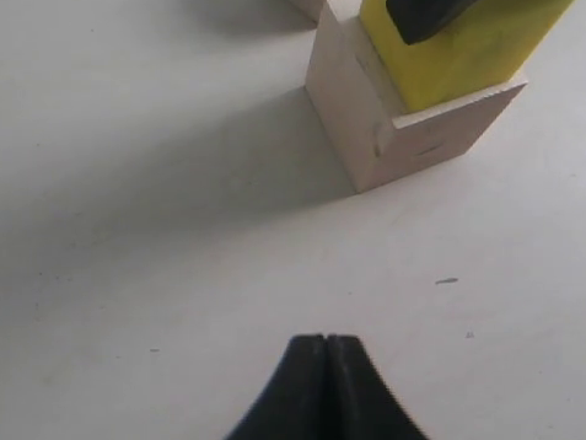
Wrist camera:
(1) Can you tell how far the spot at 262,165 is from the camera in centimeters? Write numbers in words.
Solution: thirty-five centimetres
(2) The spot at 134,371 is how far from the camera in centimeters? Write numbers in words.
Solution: thirty-one centimetres
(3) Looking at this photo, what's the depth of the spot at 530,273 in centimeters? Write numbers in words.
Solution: thirty-five centimetres
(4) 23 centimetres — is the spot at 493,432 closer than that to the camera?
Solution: no
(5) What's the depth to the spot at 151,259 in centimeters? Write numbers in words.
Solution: thirty-three centimetres
